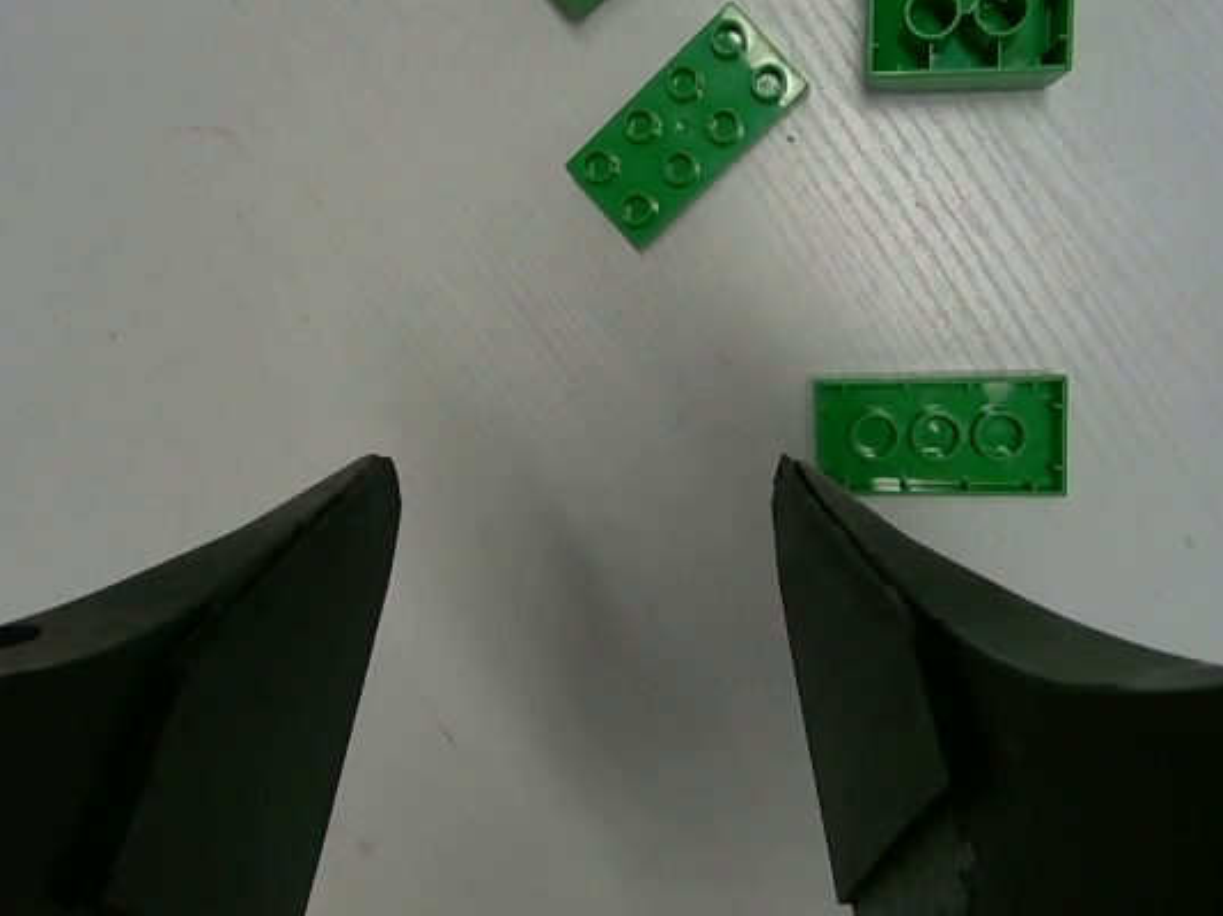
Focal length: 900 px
<question>From the camera, which is not to the right of the other, the green lego located at (967,14) or the green brick located at (726,88)?
A) the green lego B) the green brick</question>
<answer>B)</answer>
<question>If an object at the centre and the green lego located at (967,14) were listed from left to right, would the green lego located at (967,14) be listed after or before the centre object?
A) before B) after</question>
<answer>B)</answer>
